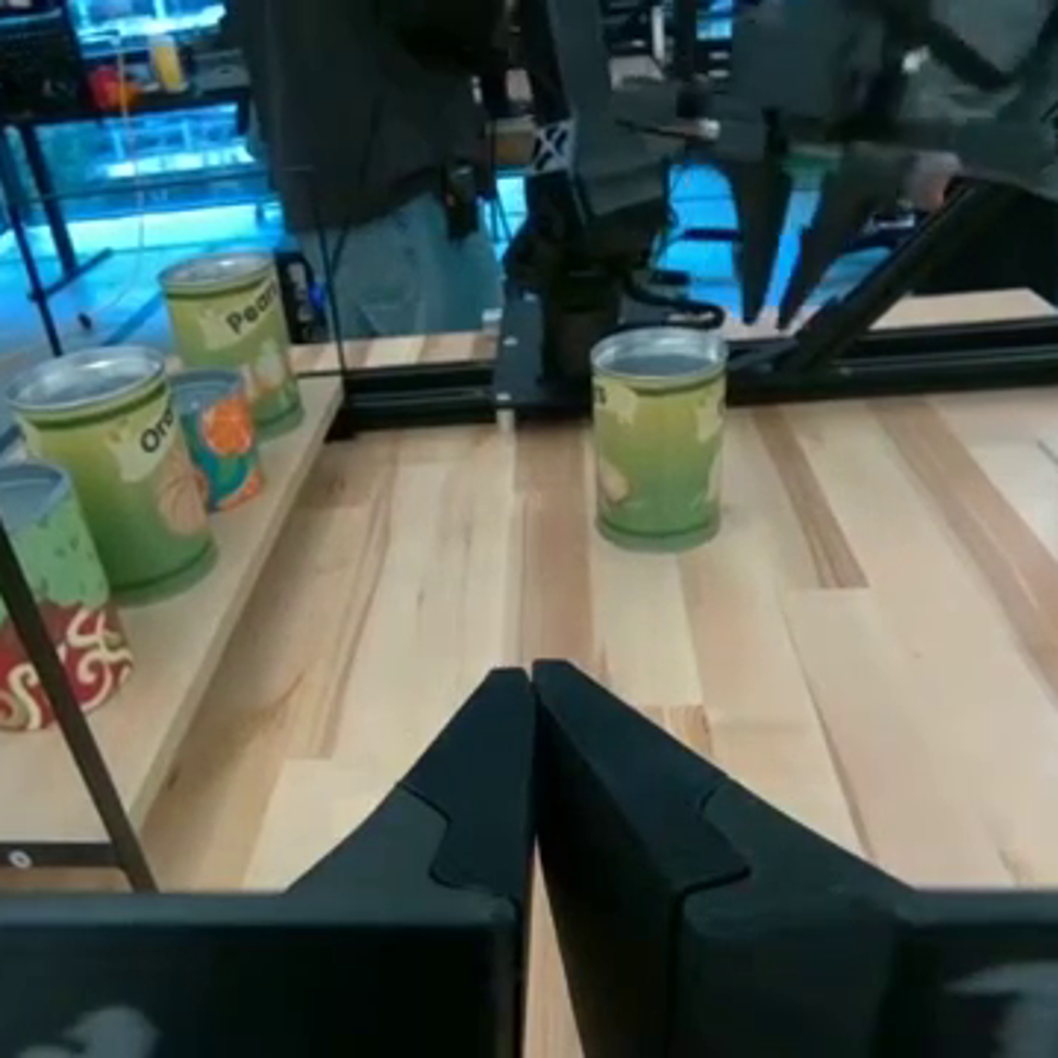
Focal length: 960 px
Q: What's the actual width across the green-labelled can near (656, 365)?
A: 6.3 cm.
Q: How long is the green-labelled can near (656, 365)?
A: 11.4 cm.
